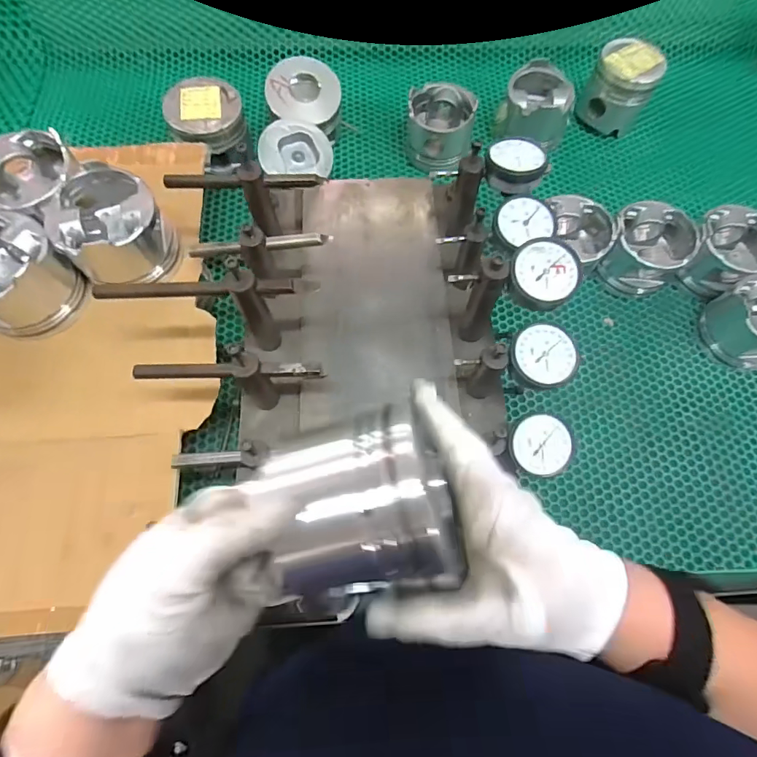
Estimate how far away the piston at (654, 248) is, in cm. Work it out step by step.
Opposite edges: (608, 253), (696, 253)
Real size ~ 11.6 cm
Size in the image = 696 - 608 = 88 px
Focal length ~ 460 px
Distance = focal length * real size / size in the image = 460 * 11.6 / 88 = 60.6 cm
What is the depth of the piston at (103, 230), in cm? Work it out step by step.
Opposite edges: (65, 182), (165, 277)
Real size ~ 14.5 cm
Size in the image = sqrt((165 - 65)**2 + (277 - 182)**2) = 138 px
Distance = focal length * real size / size in the image = 460 * 14.5 / 138 = 48.3 cm
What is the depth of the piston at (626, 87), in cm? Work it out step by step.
Opposite edges: (644, 40), (597, 134)
Real size ~ 15.9 cm
Size in the image = sqrt((644 - 597)**2 + (134 - 40)**2) = 105 px
Distance = focal length * real size / size in the image = 460 * 15.9 / 105 = 69.7 cm
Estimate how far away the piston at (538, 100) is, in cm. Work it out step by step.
Opposite edges: (545, 60), (516, 137)
Real size ~ 12.2 cm
Size in the image = sqrt((545 - 516)**2 + (137 - 60)**2) = 82 px
Distance = focal length * real size / size in the image = 460 * 12.2 / 82 = 68.4 cm
